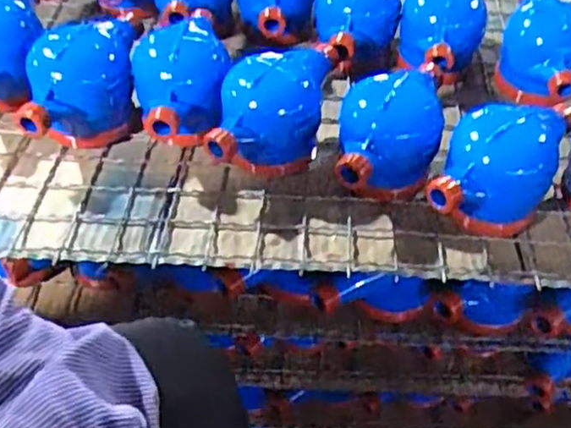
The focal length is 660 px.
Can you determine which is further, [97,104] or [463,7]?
[463,7]

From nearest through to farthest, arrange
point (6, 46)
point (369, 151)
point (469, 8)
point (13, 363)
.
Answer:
1. point (13, 363)
2. point (369, 151)
3. point (6, 46)
4. point (469, 8)

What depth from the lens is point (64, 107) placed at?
0.54m

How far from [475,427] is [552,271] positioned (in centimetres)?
28.1

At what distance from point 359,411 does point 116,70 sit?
0.42m

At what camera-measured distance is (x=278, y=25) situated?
67.9 centimetres

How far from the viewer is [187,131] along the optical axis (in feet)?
1.86

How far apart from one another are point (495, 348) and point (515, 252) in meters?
0.11

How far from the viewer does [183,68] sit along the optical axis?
55.1cm

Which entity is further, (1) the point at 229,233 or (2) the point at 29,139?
(2) the point at 29,139

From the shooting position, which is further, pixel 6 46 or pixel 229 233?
pixel 6 46

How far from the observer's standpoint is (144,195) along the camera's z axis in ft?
1.79

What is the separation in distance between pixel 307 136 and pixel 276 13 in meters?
0.18

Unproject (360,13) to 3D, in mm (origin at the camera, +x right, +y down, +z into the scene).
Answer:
(79, -208, 683)

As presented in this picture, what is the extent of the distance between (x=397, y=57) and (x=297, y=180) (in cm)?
19.8

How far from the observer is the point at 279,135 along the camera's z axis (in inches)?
21.08

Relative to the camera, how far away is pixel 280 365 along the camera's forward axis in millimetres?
643

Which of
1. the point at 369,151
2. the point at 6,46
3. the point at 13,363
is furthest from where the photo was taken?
the point at 6,46

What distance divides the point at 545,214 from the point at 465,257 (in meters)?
0.09

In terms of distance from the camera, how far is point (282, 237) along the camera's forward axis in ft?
1.71

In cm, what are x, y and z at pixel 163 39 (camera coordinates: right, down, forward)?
(-10.2, -14.8, 56.9)

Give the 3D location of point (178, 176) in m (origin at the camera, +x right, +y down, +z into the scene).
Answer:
(-0.088, -0.032, 0.562)

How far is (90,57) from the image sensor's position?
0.56 metres
